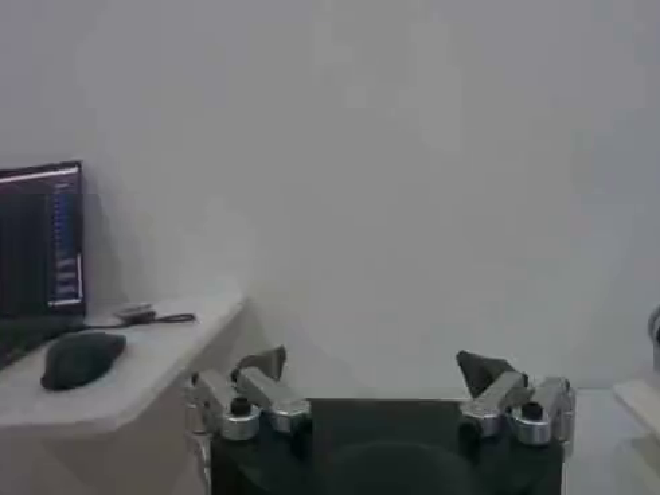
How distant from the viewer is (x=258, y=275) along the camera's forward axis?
742mm

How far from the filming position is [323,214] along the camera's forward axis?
700mm

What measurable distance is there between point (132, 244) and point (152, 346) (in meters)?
0.27

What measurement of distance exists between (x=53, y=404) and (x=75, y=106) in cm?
49.9

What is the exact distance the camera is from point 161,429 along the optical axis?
84.3 centimetres

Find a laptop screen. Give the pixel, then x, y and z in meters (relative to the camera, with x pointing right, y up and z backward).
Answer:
[4, 248], at (-0.536, -0.001, -0.755)

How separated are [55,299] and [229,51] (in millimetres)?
477

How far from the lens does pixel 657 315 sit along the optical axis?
1.298 feet

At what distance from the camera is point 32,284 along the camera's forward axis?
739mm

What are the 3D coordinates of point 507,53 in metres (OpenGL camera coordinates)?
(0.248, 0.270, -0.602)

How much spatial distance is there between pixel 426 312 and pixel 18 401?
1.747 ft

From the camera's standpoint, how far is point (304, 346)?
0.76 m

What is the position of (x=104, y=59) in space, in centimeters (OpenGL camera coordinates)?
(-35.3, 29.4, -71.1)

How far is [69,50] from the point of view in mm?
717

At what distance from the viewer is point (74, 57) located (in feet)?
2.36

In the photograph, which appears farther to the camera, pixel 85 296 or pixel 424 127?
pixel 85 296

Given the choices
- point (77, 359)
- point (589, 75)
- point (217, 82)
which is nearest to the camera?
point (77, 359)
